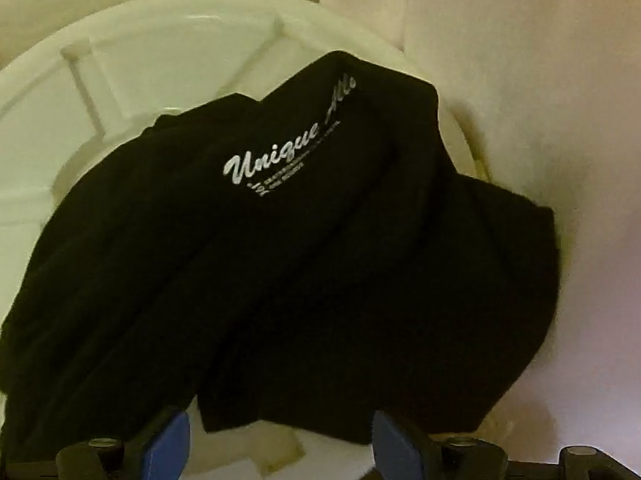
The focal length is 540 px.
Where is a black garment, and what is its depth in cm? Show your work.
Pixel: (335, 284)
Edges: (264, 100), (282, 421)
Span in pixels = √((282 − 264)² + (421 − 100)²) = 322 px
True span ≈ 17.8 cm
Distance = focal length × true span / span in pixels = 540 × 17.8 / 322 = 29.9 cm
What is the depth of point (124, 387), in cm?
27.3
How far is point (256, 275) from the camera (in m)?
0.276
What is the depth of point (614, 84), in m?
0.181
